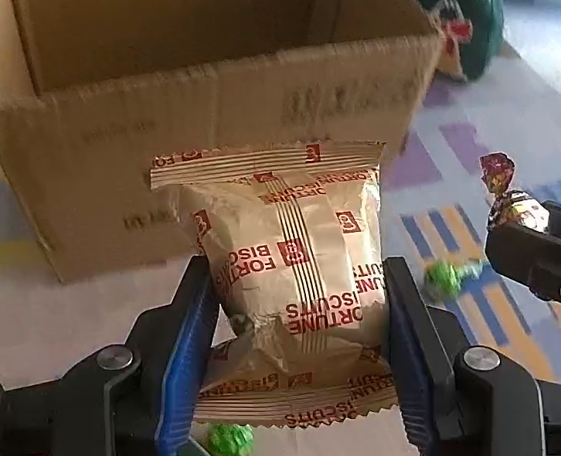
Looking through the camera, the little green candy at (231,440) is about 219 millimeters away.
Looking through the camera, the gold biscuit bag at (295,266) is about 104 millimeters away.
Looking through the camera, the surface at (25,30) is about 264 millimeters away.
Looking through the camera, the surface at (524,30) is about 2052 millimeters away.
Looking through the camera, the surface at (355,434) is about 247 millimeters away.
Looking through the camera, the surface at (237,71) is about 191 millimeters away.
